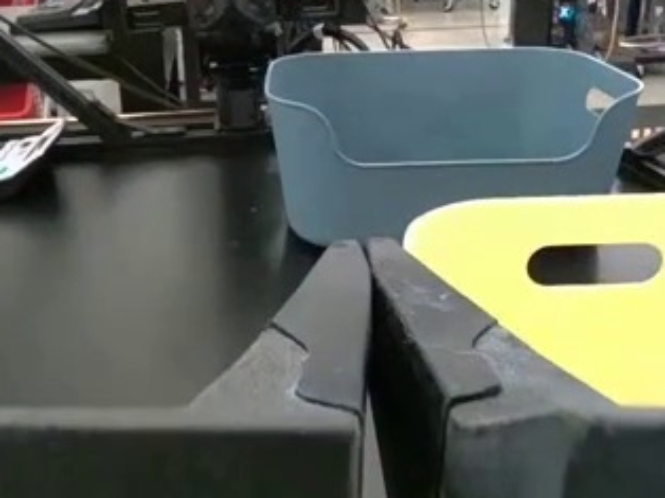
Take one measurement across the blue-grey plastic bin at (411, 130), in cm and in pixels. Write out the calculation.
Physical size ~ 27.2 cm
Opposite edges: (277, 152), (632, 120)
Size in pixels = sqrt((632 - 277)**2 + (152 - 120)**2) = 356 px
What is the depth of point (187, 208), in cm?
67.2
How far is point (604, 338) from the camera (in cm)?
35.1
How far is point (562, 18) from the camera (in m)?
4.256
